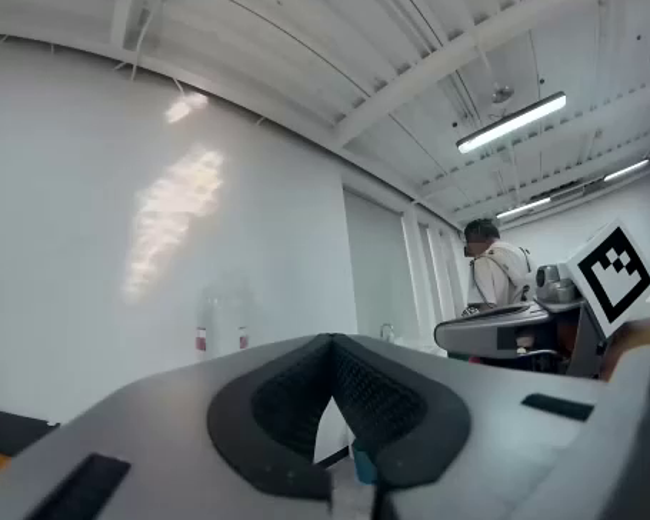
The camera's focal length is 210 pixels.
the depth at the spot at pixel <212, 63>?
1106 millimeters
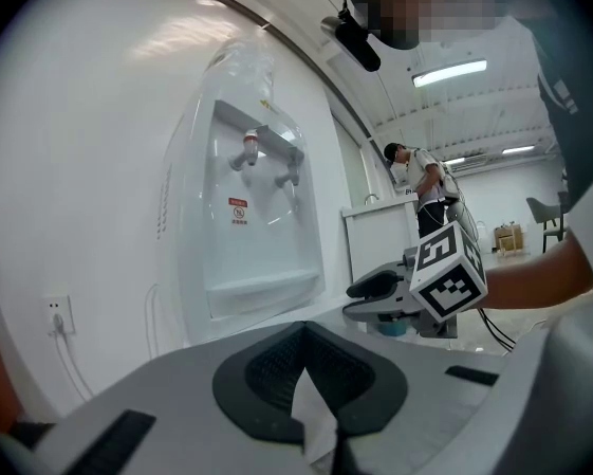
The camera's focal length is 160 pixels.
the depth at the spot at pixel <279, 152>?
339 millimeters
